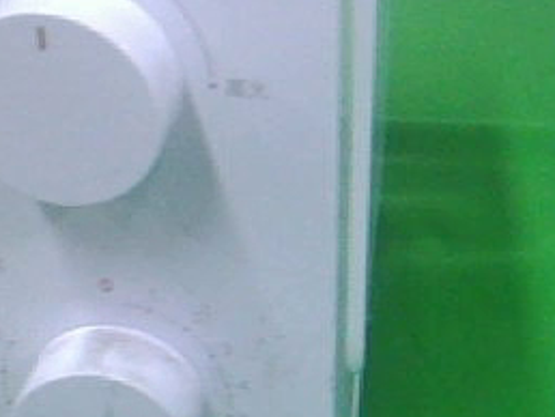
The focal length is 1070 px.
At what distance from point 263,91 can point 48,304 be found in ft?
0.218

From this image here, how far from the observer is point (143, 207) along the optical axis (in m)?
0.217

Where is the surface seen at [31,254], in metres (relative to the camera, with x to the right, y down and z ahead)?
(-0.049, 0.010, 0.225)

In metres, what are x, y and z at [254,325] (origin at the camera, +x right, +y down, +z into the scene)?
(-0.005, 0.025, 0.228)

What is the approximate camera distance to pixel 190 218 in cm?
21.7

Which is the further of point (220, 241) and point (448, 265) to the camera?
point (448, 265)

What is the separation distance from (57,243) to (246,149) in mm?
44

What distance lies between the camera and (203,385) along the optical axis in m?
0.235

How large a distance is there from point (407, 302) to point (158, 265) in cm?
24.8

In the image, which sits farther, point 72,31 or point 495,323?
point 495,323

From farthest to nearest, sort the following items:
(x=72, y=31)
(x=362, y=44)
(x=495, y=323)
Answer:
1. (x=495, y=323)
2. (x=362, y=44)
3. (x=72, y=31)

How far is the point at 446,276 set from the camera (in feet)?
1.558

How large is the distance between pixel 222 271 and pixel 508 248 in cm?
29.8

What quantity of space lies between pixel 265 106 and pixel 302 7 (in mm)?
20

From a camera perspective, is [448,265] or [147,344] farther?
[448,265]

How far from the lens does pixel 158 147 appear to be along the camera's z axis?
7.66 inches

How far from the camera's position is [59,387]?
220 millimetres

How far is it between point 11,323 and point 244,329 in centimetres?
4.8

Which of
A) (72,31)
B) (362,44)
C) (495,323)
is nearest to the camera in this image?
(72,31)

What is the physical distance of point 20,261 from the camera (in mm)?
226

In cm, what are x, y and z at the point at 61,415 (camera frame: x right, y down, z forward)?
(-4.3, 4.2, 22.3)

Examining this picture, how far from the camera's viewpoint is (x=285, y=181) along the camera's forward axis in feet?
0.696

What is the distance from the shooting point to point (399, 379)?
408mm
